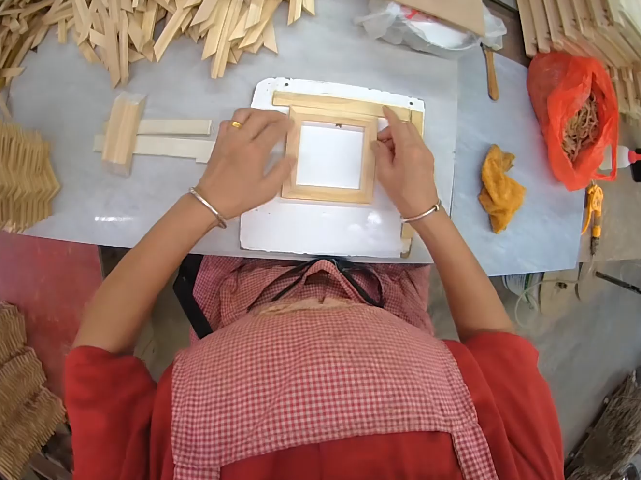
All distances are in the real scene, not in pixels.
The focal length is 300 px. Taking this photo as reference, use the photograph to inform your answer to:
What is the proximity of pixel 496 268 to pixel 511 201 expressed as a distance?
123mm

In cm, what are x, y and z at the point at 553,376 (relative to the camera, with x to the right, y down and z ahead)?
(179.5, 110.6, 159.5)

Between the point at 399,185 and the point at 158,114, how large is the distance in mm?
318

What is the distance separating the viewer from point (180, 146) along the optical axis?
1.100 feet

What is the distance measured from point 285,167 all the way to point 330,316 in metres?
0.168

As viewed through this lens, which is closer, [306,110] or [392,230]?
[306,110]

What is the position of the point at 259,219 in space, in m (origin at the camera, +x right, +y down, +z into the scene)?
(-0.078, -0.026, 0.371)

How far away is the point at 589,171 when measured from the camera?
36.5 cm

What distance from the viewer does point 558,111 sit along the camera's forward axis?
0.337 metres

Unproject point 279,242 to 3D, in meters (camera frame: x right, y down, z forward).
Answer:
(-0.053, 0.003, 0.378)

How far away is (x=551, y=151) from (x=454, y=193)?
0.705ft

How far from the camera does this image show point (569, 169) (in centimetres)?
35.5

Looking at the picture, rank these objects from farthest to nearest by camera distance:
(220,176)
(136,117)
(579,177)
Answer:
(579,177) > (136,117) > (220,176)

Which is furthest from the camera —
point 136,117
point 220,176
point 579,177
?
point 579,177

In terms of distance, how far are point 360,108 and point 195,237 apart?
0.255 m

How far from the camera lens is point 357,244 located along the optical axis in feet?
1.295

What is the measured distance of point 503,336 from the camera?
0.272m

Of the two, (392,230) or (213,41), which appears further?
(392,230)

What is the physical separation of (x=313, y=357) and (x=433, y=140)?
0.331 meters

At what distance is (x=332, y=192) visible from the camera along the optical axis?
1.210 feet

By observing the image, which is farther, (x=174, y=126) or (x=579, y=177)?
(x=579, y=177)

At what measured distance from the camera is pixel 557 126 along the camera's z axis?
0.348 metres

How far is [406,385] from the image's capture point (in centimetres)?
18.8
